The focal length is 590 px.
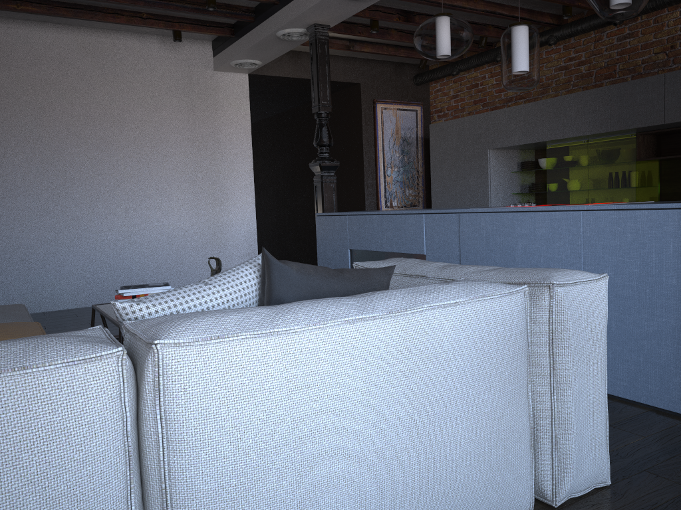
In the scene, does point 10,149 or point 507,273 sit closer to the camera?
point 507,273

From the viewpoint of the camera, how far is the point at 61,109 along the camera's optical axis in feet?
18.6

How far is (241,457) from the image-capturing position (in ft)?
3.77

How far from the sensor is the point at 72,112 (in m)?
5.70

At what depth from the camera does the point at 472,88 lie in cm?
727

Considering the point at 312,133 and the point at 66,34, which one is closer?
the point at 66,34

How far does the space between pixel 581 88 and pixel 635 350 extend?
4.28 meters

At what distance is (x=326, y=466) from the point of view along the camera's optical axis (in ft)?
4.05

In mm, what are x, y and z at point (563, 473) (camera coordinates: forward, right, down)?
(1676, 634, 612)

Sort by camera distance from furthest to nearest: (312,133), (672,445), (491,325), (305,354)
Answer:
(312,133), (672,445), (491,325), (305,354)

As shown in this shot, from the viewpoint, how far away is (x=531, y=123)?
5671mm

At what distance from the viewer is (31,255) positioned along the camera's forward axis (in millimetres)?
5589

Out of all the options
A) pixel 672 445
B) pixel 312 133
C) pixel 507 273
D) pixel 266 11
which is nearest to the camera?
pixel 507 273

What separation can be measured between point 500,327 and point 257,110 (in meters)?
8.10

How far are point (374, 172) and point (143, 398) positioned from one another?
261 inches

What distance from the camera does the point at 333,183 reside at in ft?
16.4

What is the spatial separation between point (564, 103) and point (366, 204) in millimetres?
2854

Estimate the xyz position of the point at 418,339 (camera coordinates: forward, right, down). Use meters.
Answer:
(1.39, 0.18, 0.19)

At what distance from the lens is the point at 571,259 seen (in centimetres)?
269

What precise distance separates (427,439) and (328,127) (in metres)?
3.92

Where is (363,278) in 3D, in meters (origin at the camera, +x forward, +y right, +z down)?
(1.70, 0.07, 0.06)

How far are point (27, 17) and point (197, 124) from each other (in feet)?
5.91

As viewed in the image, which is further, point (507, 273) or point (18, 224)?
point (18, 224)
